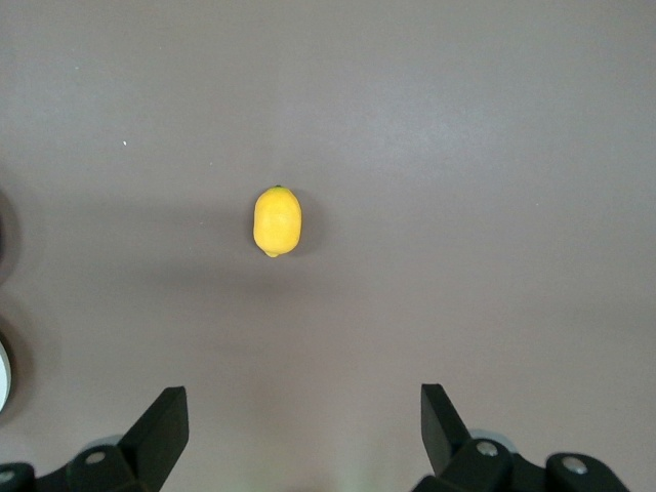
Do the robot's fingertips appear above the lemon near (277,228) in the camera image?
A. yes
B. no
B. no
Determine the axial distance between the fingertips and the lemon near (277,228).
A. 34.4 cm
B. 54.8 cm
A. 34.4 cm
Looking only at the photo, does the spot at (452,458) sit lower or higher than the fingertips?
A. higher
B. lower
B. lower
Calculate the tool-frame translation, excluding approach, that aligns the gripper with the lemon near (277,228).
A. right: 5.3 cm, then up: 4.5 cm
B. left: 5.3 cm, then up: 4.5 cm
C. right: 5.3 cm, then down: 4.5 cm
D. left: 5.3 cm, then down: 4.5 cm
B. left: 5.3 cm, then up: 4.5 cm
